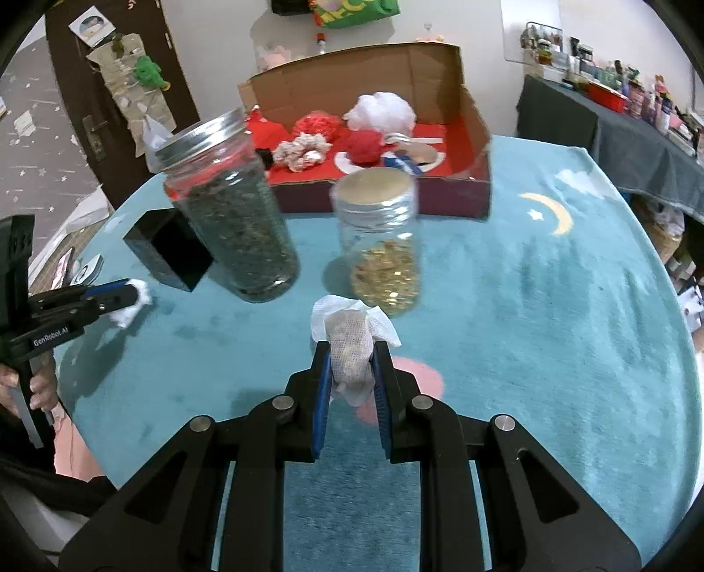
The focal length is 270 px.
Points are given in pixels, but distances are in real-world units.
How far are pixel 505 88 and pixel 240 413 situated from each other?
1.396m

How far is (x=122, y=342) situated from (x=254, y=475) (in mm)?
246

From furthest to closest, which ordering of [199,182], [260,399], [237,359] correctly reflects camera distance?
[237,359] → [260,399] → [199,182]

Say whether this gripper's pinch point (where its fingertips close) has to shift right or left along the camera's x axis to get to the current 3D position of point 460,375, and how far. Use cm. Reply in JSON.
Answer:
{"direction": "right", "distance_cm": 5.8}

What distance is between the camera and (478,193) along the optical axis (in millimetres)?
181

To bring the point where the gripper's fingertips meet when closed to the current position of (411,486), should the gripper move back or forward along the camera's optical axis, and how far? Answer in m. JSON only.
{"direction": "back", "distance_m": 0.032}

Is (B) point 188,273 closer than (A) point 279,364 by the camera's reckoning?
No

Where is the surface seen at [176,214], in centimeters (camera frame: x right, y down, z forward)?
(-14.4, -5.5, 18.8)

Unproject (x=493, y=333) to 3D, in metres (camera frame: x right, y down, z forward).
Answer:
(0.084, 0.030, 0.141)

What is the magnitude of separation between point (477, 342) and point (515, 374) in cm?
3.0

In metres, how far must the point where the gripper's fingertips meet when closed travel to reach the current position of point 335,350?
0.012

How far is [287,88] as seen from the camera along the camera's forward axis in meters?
0.373

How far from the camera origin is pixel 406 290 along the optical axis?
0.151 m

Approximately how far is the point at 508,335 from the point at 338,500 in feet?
0.420

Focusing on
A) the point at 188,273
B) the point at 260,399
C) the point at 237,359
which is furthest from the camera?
the point at 188,273

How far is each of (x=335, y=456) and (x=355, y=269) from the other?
0.321 feet

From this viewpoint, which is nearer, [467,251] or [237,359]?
[237,359]

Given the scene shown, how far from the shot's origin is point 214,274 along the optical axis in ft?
0.737

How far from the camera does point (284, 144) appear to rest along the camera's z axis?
1.002 ft

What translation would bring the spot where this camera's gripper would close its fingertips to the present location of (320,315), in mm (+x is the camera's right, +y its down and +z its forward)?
(-16, -19, 10)

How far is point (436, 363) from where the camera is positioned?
0.138m

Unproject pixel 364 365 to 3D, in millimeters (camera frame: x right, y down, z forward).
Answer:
(7, 37, 114)

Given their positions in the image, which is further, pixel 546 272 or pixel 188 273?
pixel 188 273

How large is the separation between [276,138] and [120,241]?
33.7 cm

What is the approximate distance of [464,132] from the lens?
0.280m

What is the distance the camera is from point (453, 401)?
121mm

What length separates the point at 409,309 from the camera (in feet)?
0.533
